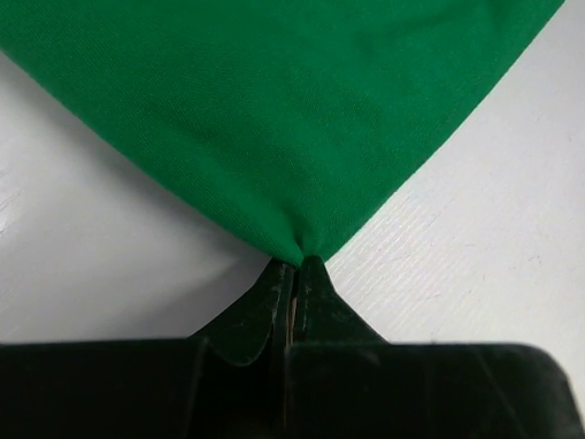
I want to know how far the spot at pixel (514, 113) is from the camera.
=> About 0.193 m
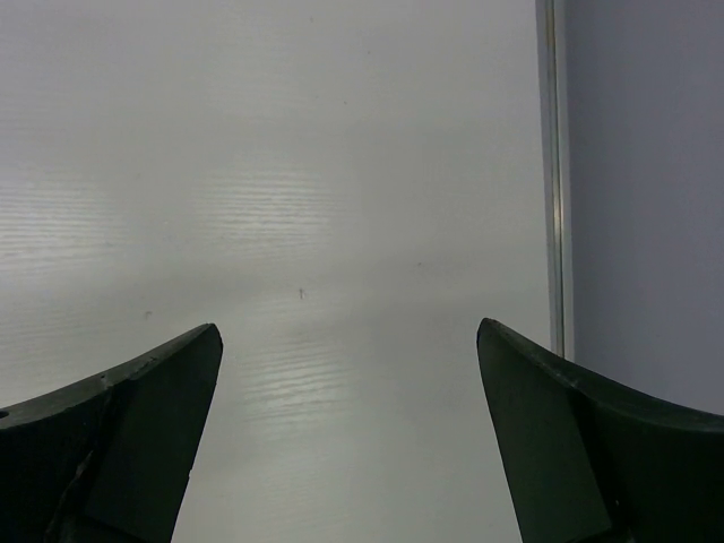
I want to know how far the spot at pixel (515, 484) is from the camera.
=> About 0.116 m
